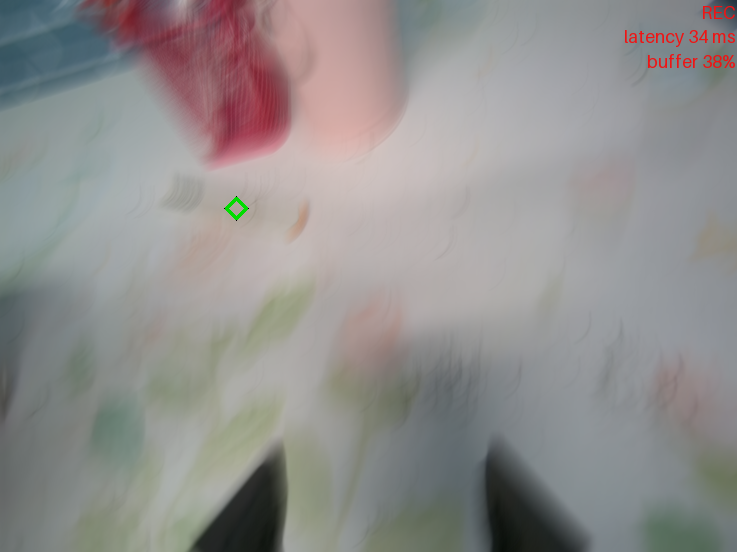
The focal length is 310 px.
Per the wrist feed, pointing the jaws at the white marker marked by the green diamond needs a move up.
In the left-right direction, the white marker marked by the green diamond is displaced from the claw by 4.3in to the left.
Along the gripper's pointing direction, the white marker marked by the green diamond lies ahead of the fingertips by 7.0in.
